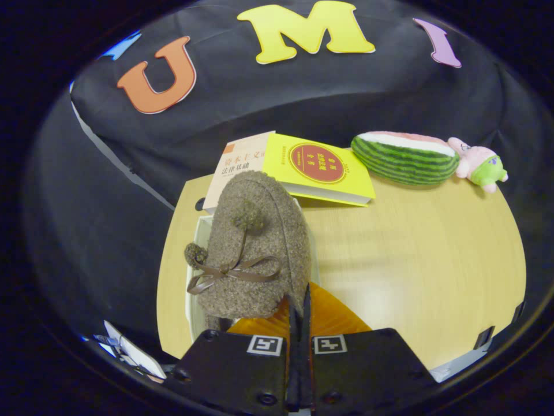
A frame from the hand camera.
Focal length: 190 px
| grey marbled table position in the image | grey marbled table not visible |
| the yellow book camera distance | 400 mm |
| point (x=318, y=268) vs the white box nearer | the white box |
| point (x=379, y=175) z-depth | 429 mm |
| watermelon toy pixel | (x=404, y=157) |
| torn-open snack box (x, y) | not in view |
